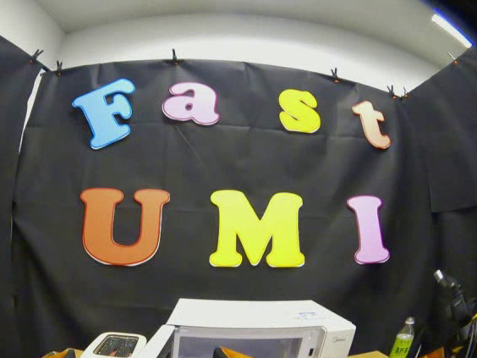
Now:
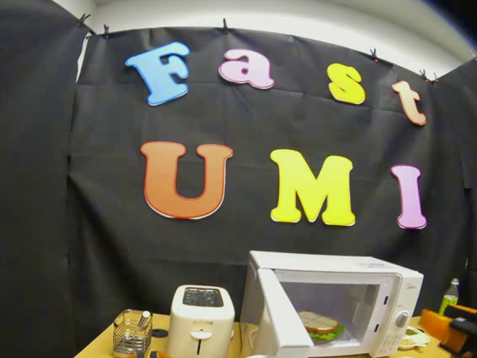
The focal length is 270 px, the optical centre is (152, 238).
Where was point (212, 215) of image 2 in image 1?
[148, 262]
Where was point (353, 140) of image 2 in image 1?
[304, 174]
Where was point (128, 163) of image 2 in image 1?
[70, 210]
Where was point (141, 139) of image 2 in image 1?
[82, 185]
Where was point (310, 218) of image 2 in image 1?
[253, 261]
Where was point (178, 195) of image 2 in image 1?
[115, 242]
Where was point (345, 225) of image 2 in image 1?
[293, 266]
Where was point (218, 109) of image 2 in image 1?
[159, 150]
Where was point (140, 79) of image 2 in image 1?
[85, 122]
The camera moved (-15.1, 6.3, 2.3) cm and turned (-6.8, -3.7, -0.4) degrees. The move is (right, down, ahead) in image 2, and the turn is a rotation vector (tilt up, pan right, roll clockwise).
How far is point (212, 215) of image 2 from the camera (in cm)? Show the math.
Match in image 1: (148, 262)
Lens distortion: small
Corrected for the turn = (148, 262) rotated by (6.8, 3.7, 0.4) degrees = (165, 230)
Parallax in x = 165 - 212 = -47 px
Pixels from centre = 165 - 152 = 13 px
Depth = (focal length * move right - pixels from centre * move ahead) / parallax = (270 * (-15.1) - 13 * 2.3) / (-47) = (-4077 - 29.9) / (-47) = -4106.9 / (-47) = 87.4 cm
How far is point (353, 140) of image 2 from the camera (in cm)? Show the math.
Match in image 1: (304, 174)
Lens distortion: too large to triangulate
Depth by eye ≈ 76.3 cm
